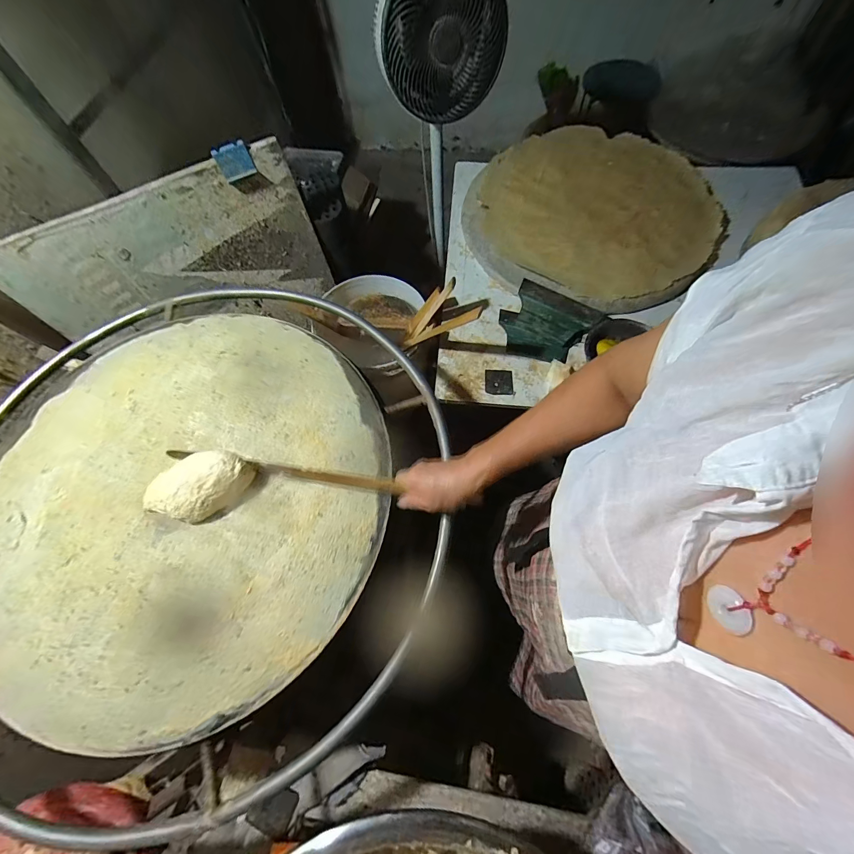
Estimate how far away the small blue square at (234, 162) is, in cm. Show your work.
Edges: (226, 143), (241, 181)
Physical size ≈ 8.2 cm
Size in the image = √((241 - 226)² + (181 - 143)²) = 41 px
Focal length ≈ 370 px
Distance from the camera = focal length × physical size / size in the image = 370 × 8.2 / 41 = 74.0 cm
